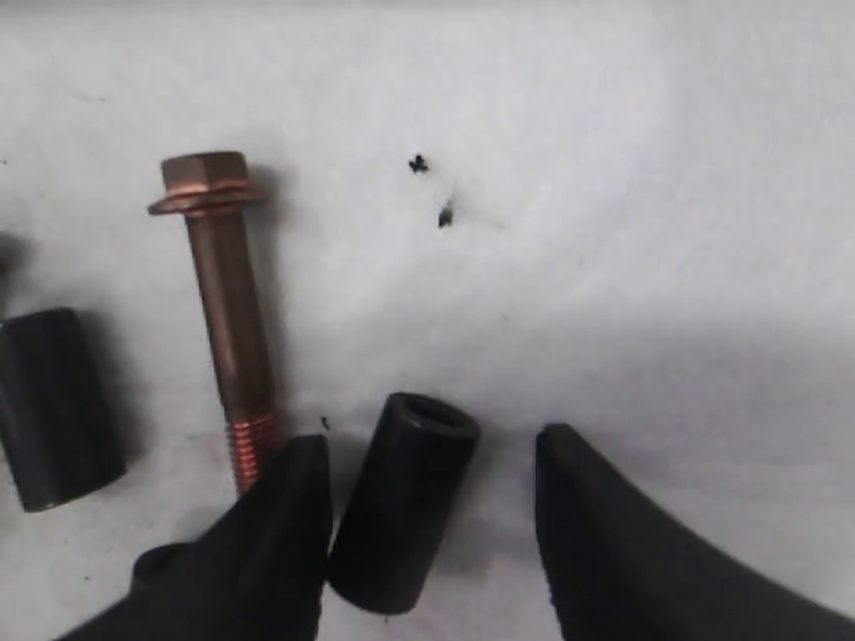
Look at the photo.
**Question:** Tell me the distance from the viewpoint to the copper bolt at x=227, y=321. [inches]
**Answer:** 4.7 inches

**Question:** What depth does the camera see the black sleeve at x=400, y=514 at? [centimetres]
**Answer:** 11.1 centimetres

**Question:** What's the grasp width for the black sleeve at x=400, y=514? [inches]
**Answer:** 0.7 inches

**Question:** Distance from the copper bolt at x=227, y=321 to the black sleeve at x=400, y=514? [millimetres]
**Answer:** 46 millimetres

